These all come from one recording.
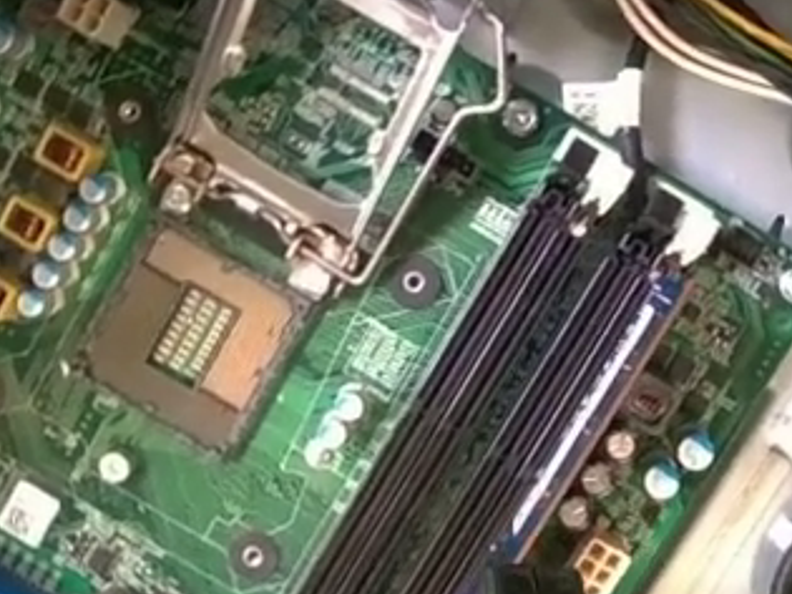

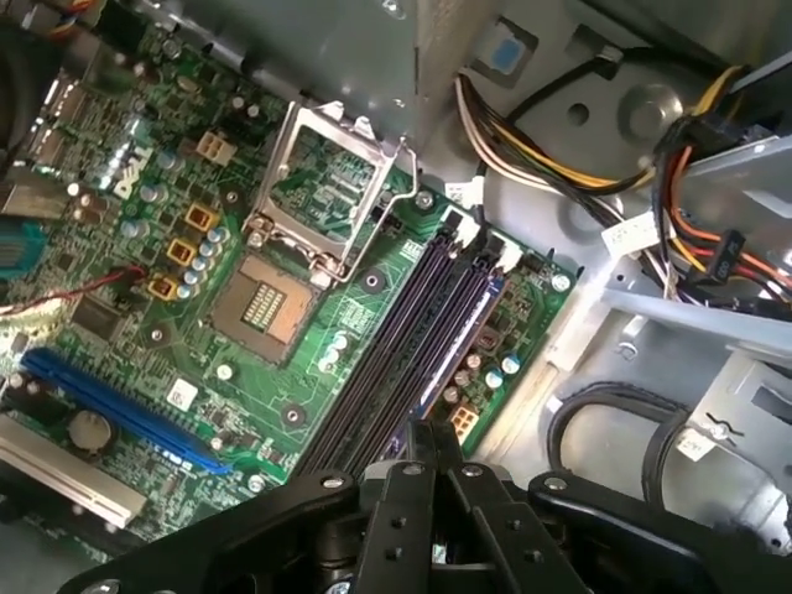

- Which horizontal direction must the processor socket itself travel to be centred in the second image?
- right
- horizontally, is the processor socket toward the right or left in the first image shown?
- left
